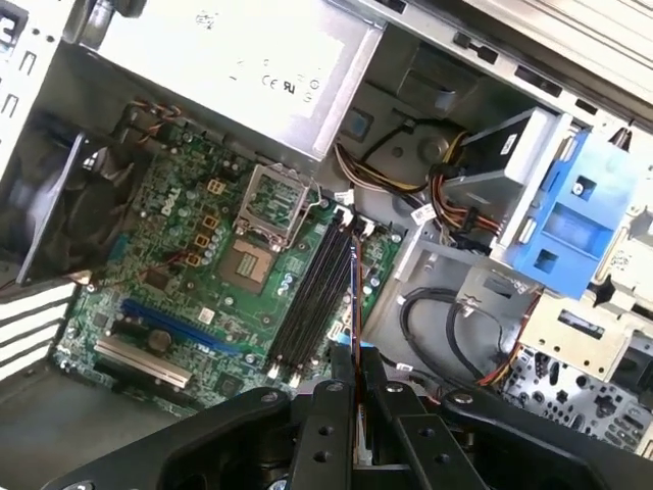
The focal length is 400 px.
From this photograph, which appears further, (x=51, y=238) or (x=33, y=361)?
(x=33, y=361)

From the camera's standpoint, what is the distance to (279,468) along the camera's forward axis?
0.343ft

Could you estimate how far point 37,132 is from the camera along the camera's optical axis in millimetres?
208

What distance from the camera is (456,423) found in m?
0.104

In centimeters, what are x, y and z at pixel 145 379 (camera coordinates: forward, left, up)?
(36.2, 16.4, -11.7)

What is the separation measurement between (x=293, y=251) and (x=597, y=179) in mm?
233

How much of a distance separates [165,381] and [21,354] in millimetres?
113

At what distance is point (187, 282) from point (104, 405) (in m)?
0.129

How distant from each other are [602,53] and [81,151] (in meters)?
0.273

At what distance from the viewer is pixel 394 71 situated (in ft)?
0.946

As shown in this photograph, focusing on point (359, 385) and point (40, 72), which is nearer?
point (359, 385)

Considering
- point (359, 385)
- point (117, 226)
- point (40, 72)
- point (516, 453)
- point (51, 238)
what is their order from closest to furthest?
1. point (516, 453)
2. point (359, 385)
3. point (40, 72)
4. point (51, 238)
5. point (117, 226)

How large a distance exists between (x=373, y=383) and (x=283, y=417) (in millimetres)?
34

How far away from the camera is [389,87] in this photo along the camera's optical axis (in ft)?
1.138

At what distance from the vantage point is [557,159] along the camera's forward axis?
217mm

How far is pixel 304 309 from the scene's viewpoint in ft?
1.187

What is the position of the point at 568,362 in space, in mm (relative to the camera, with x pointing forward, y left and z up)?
(229, -139, -65)

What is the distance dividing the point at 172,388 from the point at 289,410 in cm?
30.0

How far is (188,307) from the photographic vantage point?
36.3cm

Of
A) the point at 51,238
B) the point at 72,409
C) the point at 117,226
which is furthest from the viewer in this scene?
the point at 72,409

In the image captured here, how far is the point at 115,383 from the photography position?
14.28 inches

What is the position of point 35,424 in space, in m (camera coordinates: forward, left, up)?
(0.299, 0.219, -0.131)

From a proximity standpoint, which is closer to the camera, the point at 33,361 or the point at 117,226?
the point at 117,226
